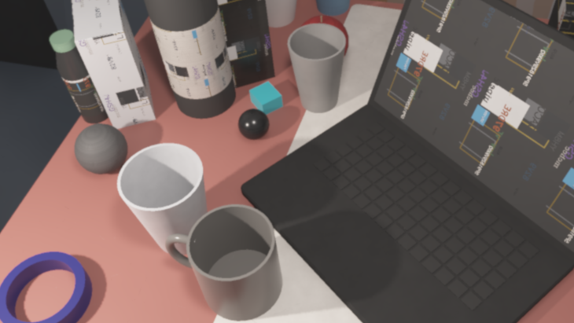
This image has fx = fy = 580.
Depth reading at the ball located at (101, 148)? Roughly 0.733 meters.
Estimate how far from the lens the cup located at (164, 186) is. The camera is 0.692 meters from the cup located at (164, 186).
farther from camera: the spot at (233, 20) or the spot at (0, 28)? The spot at (0, 28) is deeper.
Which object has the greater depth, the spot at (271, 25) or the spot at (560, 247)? I'd go with the spot at (271, 25).
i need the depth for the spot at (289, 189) About 0.725 meters.
